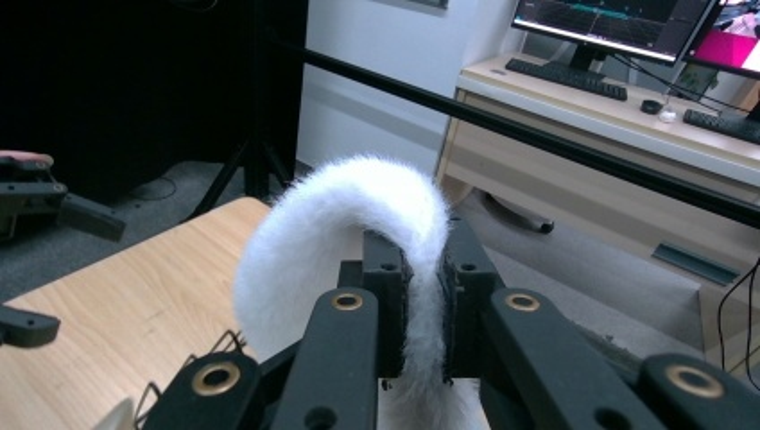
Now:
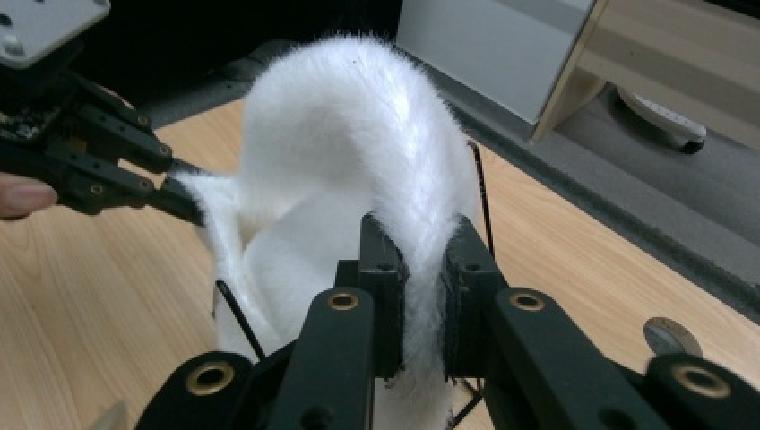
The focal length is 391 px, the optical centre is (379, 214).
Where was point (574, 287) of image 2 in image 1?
hidden
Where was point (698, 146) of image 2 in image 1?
[550, 227]
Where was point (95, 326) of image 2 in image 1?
out of view
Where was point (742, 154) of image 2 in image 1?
[583, 231]
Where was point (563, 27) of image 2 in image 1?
[430, 146]
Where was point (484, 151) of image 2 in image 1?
hidden
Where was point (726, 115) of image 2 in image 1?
[553, 206]
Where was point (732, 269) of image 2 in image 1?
[588, 325]
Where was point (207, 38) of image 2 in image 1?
[116, 165]
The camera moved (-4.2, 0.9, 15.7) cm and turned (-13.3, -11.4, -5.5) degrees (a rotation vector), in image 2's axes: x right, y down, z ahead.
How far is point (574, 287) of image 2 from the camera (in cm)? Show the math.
In image 1: hidden, so can't triangulate
Estimated depth ≈ 37.8 cm
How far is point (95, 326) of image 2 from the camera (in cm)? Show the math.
In image 1: out of view, so can't triangulate
Estimated depth ≈ 31.3 cm
